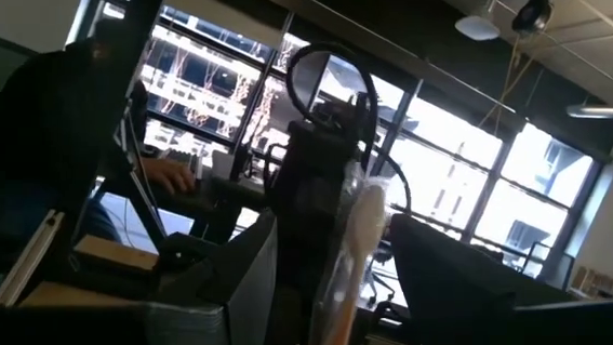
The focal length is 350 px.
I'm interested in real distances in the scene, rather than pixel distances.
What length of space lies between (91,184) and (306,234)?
42.2 cm

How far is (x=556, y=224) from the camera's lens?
4156 mm

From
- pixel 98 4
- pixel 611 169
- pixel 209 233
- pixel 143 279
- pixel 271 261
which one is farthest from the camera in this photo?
pixel 611 169

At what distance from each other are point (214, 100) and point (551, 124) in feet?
11.865

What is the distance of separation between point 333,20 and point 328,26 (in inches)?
3.10

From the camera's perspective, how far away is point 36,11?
254.2 centimetres

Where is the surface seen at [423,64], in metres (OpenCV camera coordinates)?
(1.159, -1.074, 3.446)

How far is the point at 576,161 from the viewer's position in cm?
407.2

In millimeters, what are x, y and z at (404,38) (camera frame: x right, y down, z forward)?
(953, -1299, 3356)

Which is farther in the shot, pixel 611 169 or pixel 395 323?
pixel 611 169

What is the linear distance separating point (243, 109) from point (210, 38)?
0.712 meters

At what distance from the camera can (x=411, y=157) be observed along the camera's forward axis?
3732 mm

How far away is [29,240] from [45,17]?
2.910 m

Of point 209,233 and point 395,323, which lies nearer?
point 395,323

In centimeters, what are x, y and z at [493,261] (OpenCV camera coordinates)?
(3.9, 1.8, 7.2)

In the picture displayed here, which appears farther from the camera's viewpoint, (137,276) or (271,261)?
(137,276)

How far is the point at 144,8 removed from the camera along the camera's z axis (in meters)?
0.482

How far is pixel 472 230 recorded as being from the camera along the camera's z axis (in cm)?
396.7

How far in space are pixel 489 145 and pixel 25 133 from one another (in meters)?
4.031

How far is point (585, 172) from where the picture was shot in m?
4.112

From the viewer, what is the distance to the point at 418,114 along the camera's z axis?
3.660 m

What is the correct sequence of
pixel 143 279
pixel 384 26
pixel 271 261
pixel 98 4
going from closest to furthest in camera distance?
pixel 271 261 < pixel 143 279 < pixel 98 4 < pixel 384 26

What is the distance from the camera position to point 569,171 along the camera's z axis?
4075mm
